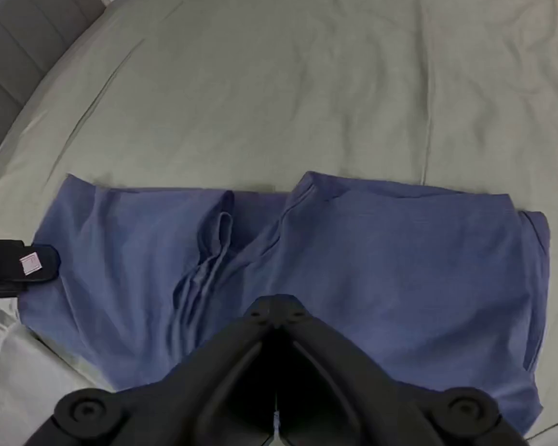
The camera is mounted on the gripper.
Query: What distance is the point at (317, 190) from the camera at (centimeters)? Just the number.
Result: 18.6
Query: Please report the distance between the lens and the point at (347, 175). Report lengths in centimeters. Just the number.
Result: 20.4
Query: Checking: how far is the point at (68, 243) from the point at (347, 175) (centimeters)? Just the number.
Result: 27.8
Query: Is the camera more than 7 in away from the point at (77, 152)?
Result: yep
